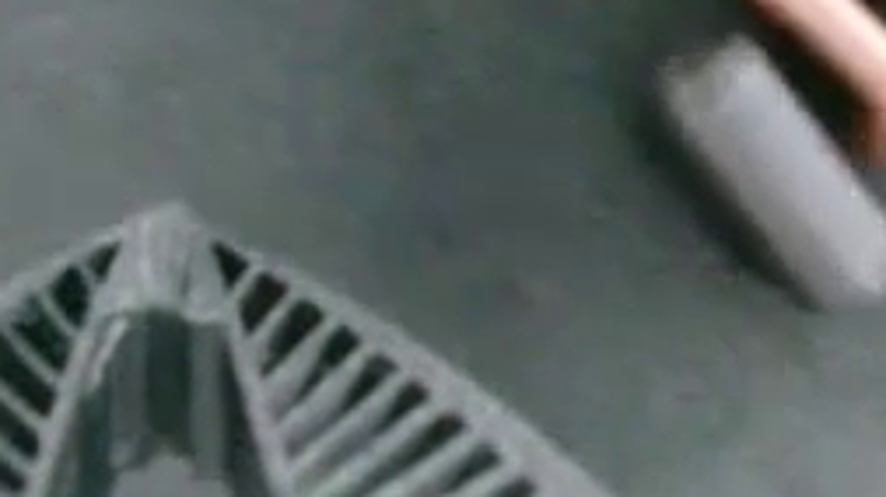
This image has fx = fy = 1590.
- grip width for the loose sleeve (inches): 0.7
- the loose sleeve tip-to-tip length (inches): 1.6
